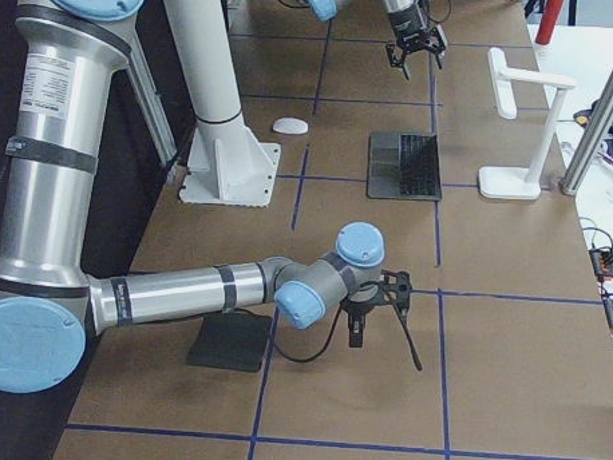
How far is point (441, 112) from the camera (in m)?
1.66
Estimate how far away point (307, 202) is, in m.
1.42
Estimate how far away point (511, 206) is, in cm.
141.4
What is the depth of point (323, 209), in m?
1.40
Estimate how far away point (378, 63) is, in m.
1.85
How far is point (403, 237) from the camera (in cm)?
134.7
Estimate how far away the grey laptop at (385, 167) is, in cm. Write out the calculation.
Opposite edges: (368, 167), (402, 167)
Actual size ~ 10.1 cm
Size in the image = 402 - 368 = 34 px
Focal length ~ 490 px
Depth = focal length * actual size / size in the image = 490 * 10.1 / 34 = 145.6 cm
